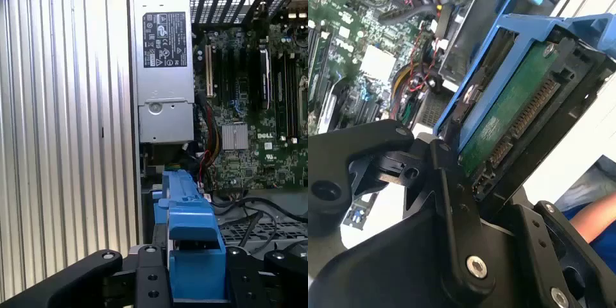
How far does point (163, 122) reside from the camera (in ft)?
0.958

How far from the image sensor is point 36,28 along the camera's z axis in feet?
1.537

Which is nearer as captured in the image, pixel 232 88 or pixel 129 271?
pixel 129 271

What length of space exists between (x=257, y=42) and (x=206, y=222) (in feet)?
1.237

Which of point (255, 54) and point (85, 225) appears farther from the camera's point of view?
point (85, 225)

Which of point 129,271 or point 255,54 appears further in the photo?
point 255,54

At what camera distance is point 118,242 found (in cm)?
46.9

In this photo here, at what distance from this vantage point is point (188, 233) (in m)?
0.097

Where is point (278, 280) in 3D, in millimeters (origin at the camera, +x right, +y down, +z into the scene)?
(50, 51, 98)

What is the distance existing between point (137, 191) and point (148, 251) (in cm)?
18.9

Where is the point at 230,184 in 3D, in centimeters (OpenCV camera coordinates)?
(13.3, 5.3, 43.4)

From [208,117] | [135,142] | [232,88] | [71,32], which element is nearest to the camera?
[135,142]

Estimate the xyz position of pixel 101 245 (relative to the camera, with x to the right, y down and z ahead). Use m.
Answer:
(-0.097, 0.170, 0.468)

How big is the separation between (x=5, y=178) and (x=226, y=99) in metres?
0.430

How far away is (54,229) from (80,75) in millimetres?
288

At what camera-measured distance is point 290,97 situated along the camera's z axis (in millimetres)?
423

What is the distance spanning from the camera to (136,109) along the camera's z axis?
0.290 m

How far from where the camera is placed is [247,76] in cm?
42.8

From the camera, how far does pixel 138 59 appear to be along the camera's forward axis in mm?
291

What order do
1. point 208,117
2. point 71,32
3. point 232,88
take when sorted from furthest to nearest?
point 71,32 > point 232,88 > point 208,117

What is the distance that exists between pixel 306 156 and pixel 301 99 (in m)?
0.101

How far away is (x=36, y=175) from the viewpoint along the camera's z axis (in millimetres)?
472

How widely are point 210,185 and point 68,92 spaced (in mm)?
306
